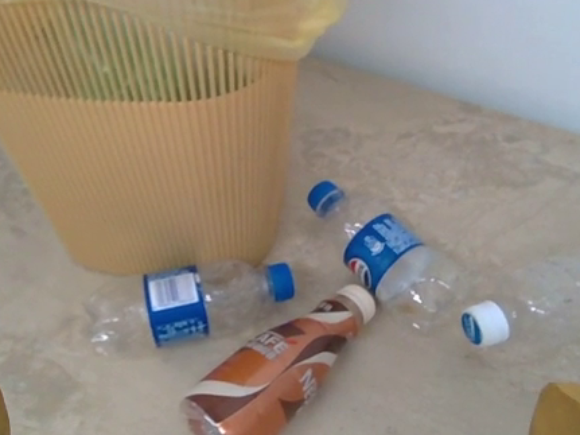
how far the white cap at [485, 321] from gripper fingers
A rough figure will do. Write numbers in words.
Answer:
Three hundred twenty-seven millimetres
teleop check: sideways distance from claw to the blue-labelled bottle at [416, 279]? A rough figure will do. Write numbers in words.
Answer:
Right: one hundred eight millimetres
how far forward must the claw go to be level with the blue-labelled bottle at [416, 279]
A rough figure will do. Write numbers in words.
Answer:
Two hundred sixty-one millimetres
